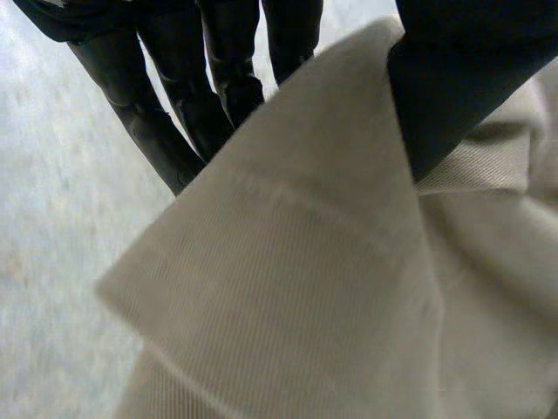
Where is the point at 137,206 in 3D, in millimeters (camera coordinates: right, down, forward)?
(-246, -10, 589)

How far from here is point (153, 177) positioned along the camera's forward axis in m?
0.609

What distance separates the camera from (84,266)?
535 millimetres

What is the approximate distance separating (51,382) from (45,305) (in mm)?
111

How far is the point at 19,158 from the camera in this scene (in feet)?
1.672

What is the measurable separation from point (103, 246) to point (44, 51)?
32.3 cm

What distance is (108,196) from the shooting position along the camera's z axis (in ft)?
1.855

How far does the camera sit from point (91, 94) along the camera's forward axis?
56.2 centimetres

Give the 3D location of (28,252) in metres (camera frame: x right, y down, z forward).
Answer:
(-0.371, 0.059, 0.500)

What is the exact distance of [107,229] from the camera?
55.9cm

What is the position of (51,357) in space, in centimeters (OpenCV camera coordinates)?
(-33.4, 21.2, 49.5)

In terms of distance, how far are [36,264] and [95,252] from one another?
3.12 inches

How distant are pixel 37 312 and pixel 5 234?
0.402 ft

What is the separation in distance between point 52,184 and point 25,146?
6.8 cm

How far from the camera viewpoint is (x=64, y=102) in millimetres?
544

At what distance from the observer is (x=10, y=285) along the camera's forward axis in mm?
485

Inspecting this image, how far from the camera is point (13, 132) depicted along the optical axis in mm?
510

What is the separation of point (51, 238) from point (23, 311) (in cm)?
10.8
